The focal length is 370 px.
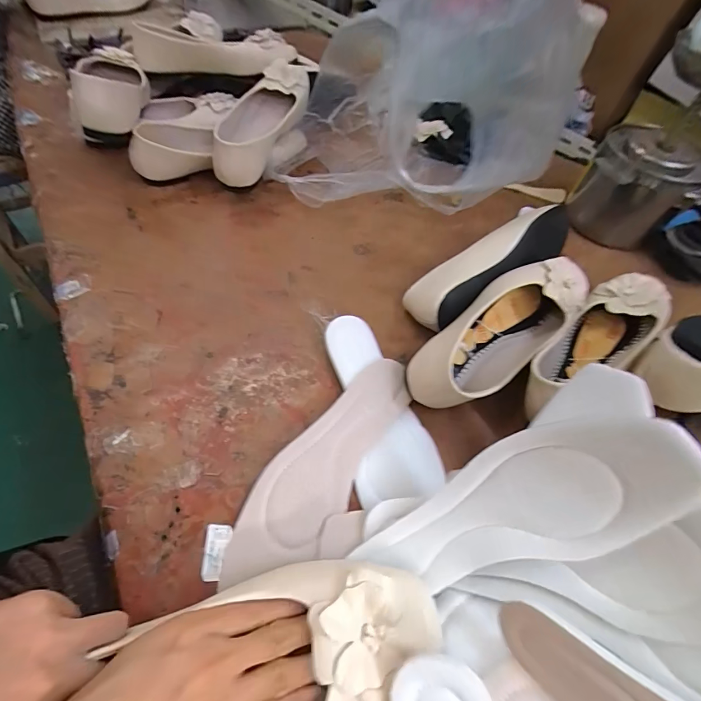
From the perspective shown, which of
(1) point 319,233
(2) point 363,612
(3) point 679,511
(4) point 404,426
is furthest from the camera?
(1) point 319,233

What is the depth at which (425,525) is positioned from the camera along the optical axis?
276 millimetres

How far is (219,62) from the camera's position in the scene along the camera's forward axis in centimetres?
58.6

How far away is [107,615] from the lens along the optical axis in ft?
0.769

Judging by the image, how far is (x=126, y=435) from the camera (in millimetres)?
346

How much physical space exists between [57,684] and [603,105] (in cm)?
98.0

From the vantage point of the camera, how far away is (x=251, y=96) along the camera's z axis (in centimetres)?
57.4

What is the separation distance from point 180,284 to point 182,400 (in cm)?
15.9

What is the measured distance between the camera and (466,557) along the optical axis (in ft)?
0.855

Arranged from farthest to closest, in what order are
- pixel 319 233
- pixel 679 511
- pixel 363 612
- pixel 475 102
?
pixel 319 233, pixel 475 102, pixel 363 612, pixel 679 511

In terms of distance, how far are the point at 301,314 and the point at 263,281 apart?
0.231 ft

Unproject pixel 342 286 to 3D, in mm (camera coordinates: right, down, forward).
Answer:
(-10, -81, 474)

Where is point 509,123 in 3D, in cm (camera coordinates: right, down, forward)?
(18.5, -26.3, 43.3)

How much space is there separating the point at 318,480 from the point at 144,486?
0.150 metres

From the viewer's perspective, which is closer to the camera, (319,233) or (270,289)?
(270,289)

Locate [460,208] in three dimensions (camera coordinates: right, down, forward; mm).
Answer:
(155, -200, 526)

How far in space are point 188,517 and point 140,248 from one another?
35.2cm

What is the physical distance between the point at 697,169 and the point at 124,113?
2.512ft

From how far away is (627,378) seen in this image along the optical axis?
261 mm

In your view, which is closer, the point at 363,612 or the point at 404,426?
the point at 363,612

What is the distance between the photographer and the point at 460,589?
264 millimetres

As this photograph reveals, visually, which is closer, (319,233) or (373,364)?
(373,364)

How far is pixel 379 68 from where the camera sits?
50.7cm
